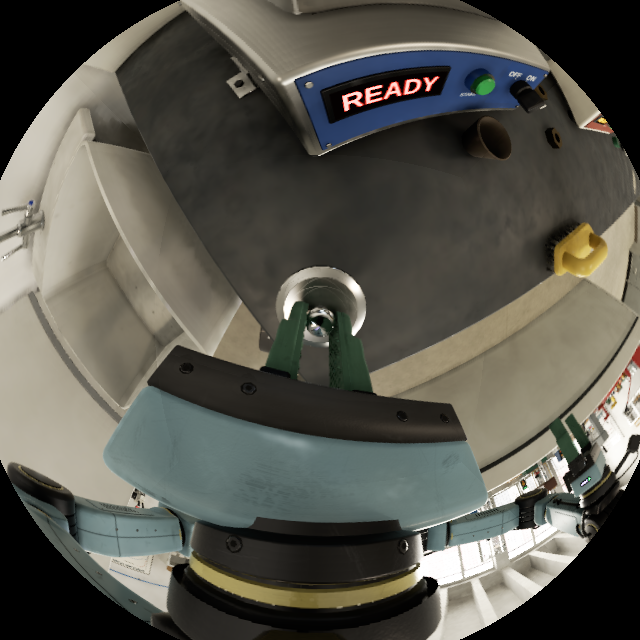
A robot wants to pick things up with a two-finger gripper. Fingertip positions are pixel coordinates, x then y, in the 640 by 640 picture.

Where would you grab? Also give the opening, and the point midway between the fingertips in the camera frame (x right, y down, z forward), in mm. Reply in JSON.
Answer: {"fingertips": [[462, 114], [490, 171]], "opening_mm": 69, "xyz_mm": [163, -183, 116]}

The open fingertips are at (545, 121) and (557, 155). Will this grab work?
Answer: Yes

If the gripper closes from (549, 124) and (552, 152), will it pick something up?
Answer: Yes

